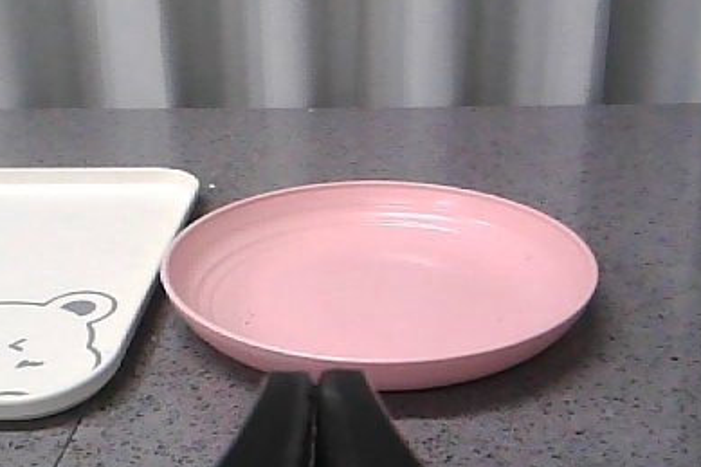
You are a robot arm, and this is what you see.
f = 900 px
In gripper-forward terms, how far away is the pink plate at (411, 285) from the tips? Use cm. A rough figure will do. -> 29 cm
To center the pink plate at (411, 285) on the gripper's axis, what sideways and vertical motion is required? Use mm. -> 48 mm to the right and 114 mm down
